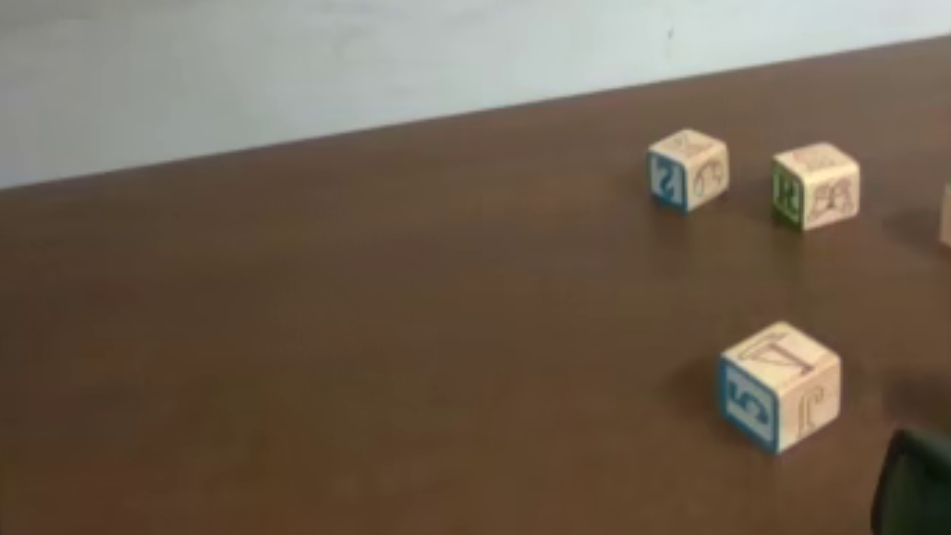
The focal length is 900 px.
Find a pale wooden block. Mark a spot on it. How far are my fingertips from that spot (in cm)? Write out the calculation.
Where the fingertips would meet: pixel (431, 484), depth ≈ 9.5 cm
Pale wooden block: pixel (780, 367), depth ≈ 32.1 cm
Ahead = object depth - fingertip depth = 32.1 - 9.5 = 22.6 cm
Right of the fingertips ≈ 12.2 cm
Down from the fingertips ≈ 3.8 cm
Straight-line distance = √(ahead² + right² + down²) = √(22.6² + 12.2² + 3.8²) = 26.0 cm
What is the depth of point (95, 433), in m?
0.40
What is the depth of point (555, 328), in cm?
41.0
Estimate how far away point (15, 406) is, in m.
0.43
